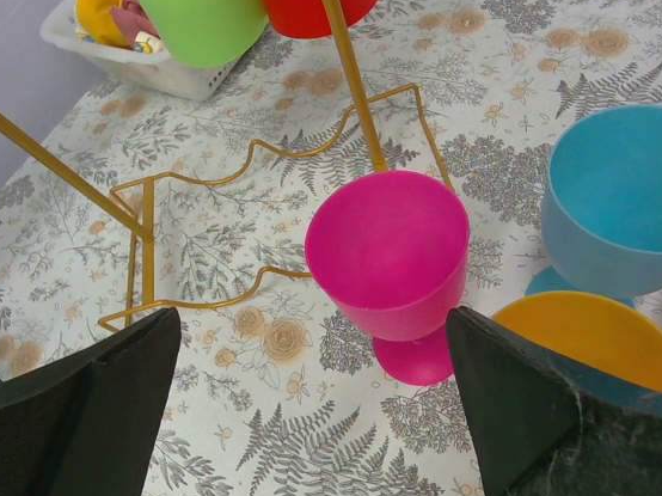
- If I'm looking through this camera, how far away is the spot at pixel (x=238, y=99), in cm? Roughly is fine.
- Maybe 58 centimeters.
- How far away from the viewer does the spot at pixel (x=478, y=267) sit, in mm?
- 396 millimeters, roughly.
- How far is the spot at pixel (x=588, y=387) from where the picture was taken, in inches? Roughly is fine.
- That's 3 inches.
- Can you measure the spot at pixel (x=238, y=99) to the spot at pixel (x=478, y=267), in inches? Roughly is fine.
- Estimated: 14 inches.
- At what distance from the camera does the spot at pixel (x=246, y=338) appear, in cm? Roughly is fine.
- About 42 centimeters from the camera.
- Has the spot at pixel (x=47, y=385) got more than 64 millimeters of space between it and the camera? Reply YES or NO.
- YES
